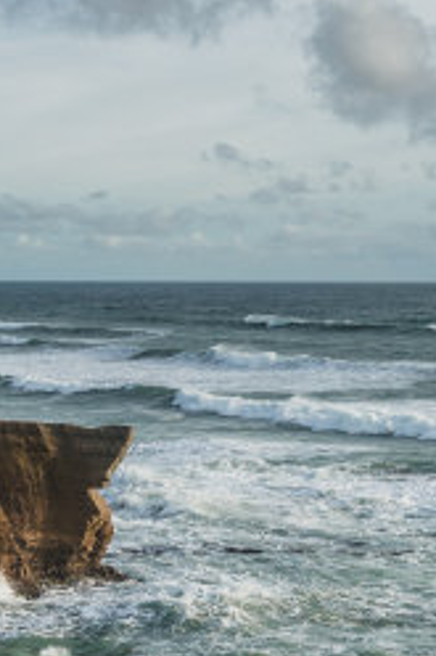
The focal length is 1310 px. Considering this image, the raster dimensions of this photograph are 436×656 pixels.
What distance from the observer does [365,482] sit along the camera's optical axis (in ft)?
103

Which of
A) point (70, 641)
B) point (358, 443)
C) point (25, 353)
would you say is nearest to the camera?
point (70, 641)

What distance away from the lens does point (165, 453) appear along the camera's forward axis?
34962 millimetres

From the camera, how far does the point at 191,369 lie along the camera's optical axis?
63325mm

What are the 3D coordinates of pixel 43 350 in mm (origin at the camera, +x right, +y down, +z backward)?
(-9913, 1355, -75109)

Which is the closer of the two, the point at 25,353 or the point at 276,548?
the point at 276,548

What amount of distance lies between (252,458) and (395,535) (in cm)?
966

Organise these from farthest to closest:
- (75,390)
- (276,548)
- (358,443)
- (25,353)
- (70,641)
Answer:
1. (25,353)
2. (75,390)
3. (358,443)
4. (276,548)
5. (70,641)

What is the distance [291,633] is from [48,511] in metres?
4.58

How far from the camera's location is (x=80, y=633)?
18607 mm

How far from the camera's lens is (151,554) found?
75.5ft

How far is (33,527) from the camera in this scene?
20619 millimetres

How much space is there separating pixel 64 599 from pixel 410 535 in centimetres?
791

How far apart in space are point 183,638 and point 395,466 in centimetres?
1660

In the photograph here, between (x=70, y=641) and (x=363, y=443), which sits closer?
(x=70, y=641)

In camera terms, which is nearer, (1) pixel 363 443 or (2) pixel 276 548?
(2) pixel 276 548

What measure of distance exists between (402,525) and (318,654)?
9103 millimetres

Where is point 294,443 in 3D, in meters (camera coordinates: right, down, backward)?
(2.28, 3.43, -38.68)

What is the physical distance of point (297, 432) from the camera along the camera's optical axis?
41.7 meters

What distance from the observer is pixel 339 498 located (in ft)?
94.9

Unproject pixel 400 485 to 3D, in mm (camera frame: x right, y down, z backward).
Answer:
(4372, 3774, -31061)

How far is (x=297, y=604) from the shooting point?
1990cm

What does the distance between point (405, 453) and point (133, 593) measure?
1775 centimetres
